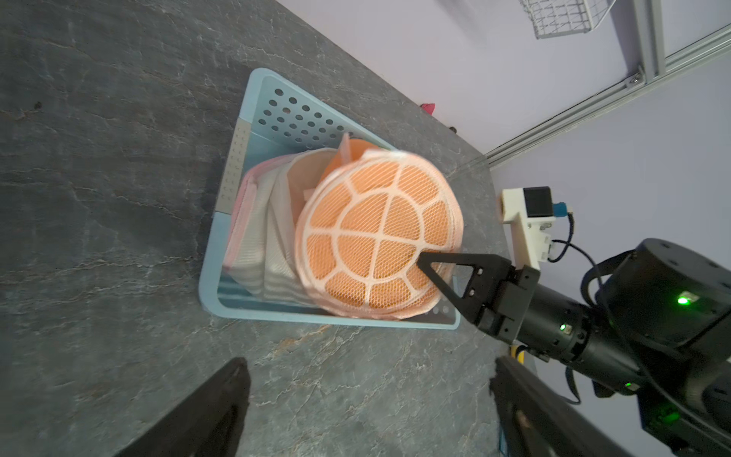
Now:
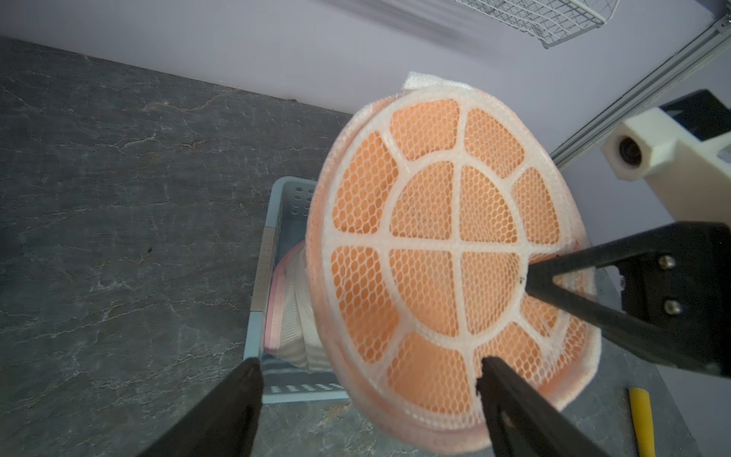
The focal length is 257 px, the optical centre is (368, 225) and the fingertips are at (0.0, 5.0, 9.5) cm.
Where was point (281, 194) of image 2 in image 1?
[259, 88]
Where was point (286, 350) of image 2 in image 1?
[242, 273]
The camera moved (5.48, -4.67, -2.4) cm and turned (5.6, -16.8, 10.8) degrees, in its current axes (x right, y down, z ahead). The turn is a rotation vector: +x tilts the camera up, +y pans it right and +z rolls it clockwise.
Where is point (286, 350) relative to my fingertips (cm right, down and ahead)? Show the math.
Match in image 1: (242, 273)
Lens distortion: small
Corrected for the turn = (242, 273) rotated by (-5.6, 16.8, -10.8) degrees = (336, 309)
Shift in x = 336 - 286 = 50 px
Pixels from centre = 336 - 368 = -32 px
Depth = (focal length * move right - pixels from centre * move ahead) / shift = (257 * 5.48 - (-32) * (-2.4)) / 50 = (1408.36 - 76.8) / 50 = 1331.56 / 50 = 26.6 cm
Right of the camera ≈ -8.5 cm
Down from the camera ≈ 12.2 cm
Offset = (right, down, depth) - fingertips = (-8.5, 12.2, 26.6) - (0.0, 5.0, 9.5) = (-8.5, 7.2, 17.1) cm
Would closing now pinch that exact spot? no
